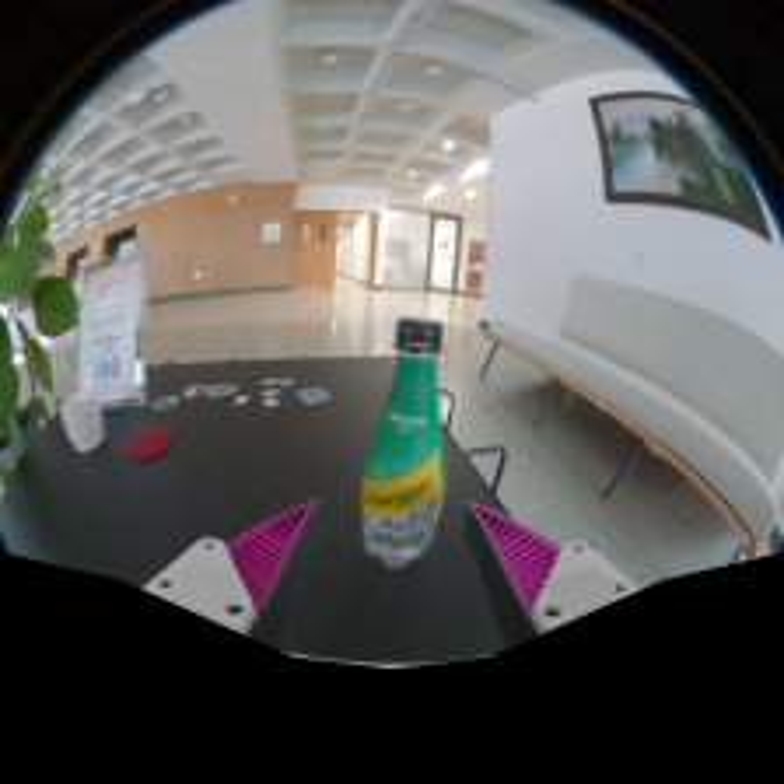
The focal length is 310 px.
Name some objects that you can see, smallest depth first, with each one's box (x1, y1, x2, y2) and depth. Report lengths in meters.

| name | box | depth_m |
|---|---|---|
| green plastic bottle | [360, 318, 448, 570] | 0.196 |
| red round coaster | [126, 430, 172, 462] | 0.345 |
| small sticker | [298, 388, 332, 406] | 0.568 |
| wooden door | [294, 210, 336, 290] | 6.688 |

